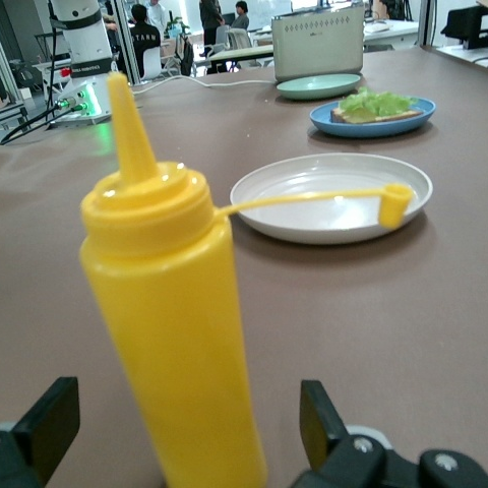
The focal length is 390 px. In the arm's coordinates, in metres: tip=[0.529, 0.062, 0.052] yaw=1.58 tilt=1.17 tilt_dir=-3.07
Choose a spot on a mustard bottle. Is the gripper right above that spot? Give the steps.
Mustard bottle: at (171, 325)
Spot straight below the gripper: (215, 467)
Offset right in the picture ≈ 0.007 m (measured in the arm's xy plane; from this camera angle, the point appears left of the landing spot)
Offset up in the picture ≈ -0.029 m (measured in the arm's xy plane; from this camera angle, the point appears above the landing spot)
Picture right, in the arm's axes = (cos(yaw), sin(yaw)) = (cos(1.58), sin(1.58)) = (-0.009, 1.000)
Picture up, in the arm's axes = (-sin(yaw), cos(yaw)) = (-1.000, -0.009)
Move = offset right × picture right + offset up × picture up = 0.007 × (-0.009, 1.000) + (-0.029) × (-1.000, -0.009) = (0.029, 0.007) m
Goal = tip + move = (0.529, 0.062) + (0.029, 0.007) = (0.558, 0.069) m
Length of the move = √(0.029² + 0.007²) = 0.030 m
Lined up (within 0.02 m)? 0.030 ≥ 0.02, so no
